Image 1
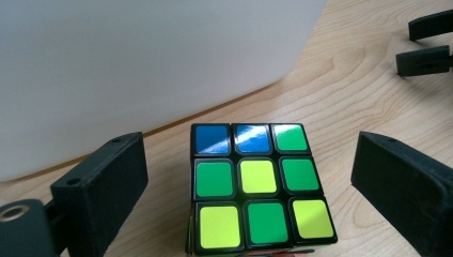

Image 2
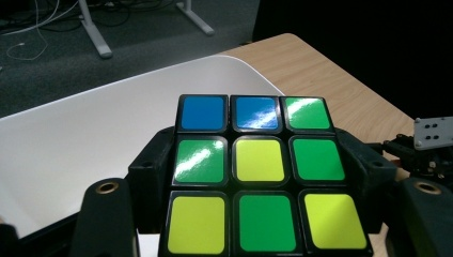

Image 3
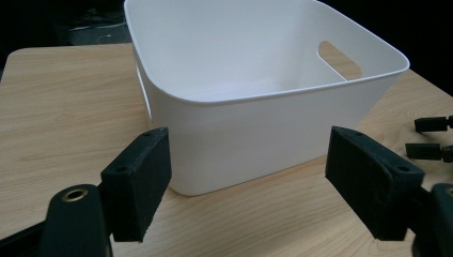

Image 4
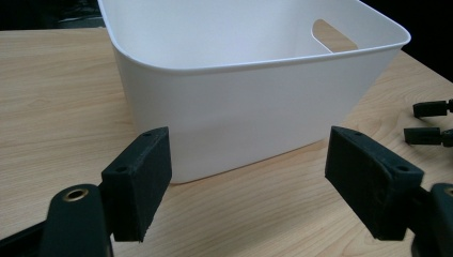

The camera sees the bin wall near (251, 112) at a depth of 7 inches.
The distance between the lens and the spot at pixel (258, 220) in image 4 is 9 inches.
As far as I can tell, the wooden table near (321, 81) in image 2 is 20 inches from the camera.
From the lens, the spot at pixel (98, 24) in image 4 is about 62 inches away.
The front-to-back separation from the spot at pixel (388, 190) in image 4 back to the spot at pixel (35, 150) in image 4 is 7 inches.
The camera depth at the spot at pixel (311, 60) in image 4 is 6 inches.
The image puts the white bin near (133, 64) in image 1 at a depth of 4 inches.
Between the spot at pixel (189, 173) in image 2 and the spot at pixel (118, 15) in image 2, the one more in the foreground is the spot at pixel (189, 173) in image 2.
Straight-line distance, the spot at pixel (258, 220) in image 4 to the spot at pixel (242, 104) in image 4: 5 inches.
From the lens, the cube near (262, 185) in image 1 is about 4 inches away.
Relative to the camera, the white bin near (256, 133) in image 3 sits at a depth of 7 inches.
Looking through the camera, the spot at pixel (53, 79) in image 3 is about 13 inches away.
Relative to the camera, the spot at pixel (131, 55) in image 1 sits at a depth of 4 inches.
